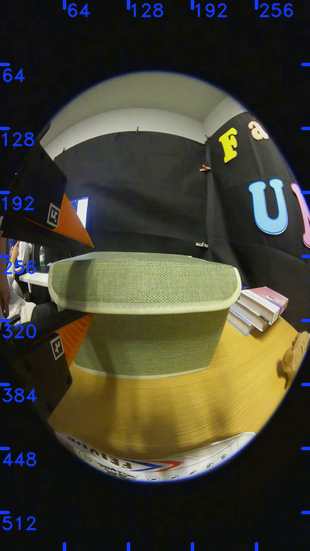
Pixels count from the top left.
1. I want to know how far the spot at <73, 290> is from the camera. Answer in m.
0.108 meters.
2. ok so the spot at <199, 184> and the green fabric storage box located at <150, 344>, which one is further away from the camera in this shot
The spot at <199, 184>.
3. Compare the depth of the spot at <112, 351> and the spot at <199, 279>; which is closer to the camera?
The spot at <199, 279>.
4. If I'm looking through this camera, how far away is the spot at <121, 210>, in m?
0.950 meters.
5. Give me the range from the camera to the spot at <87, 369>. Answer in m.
0.180 meters.
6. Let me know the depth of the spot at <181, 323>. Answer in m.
0.163 meters.
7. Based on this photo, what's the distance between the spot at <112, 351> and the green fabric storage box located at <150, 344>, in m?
0.060 meters.
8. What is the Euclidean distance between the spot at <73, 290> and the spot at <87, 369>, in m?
0.166 meters.
